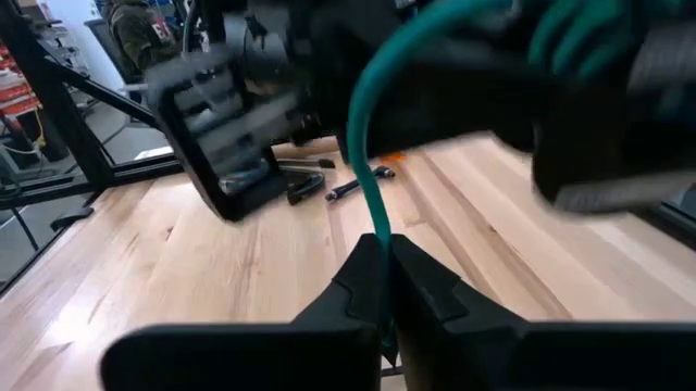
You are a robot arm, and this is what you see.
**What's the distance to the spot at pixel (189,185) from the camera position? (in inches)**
24.4 inches.

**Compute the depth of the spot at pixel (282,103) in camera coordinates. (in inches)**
5.1 inches.

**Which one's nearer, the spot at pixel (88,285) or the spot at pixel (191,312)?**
The spot at pixel (191,312).

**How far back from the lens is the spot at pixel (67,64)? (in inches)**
22.5 inches.

